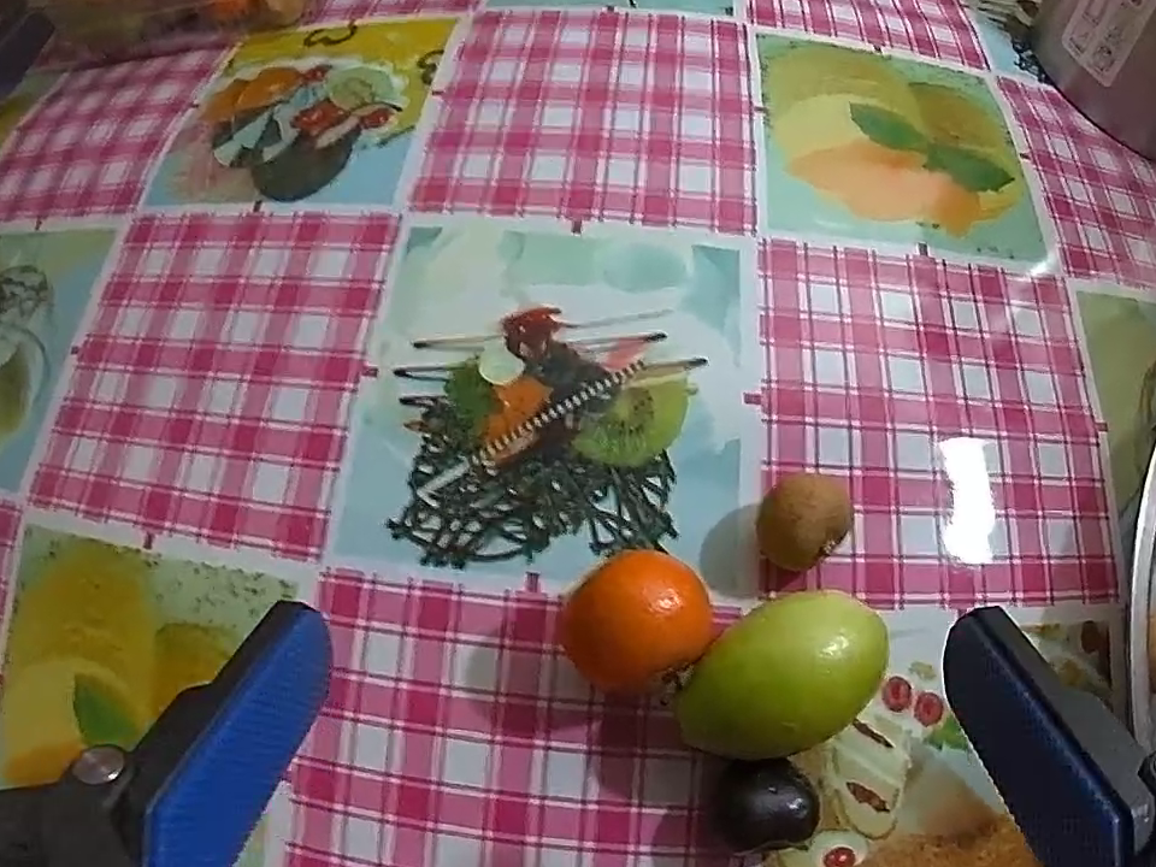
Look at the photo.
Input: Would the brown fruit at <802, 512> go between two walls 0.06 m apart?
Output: yes
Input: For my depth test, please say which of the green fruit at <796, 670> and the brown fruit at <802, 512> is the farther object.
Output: That would be the brown fruit.
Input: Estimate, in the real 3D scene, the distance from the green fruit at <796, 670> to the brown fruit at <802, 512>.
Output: I'd say 0.043 m.
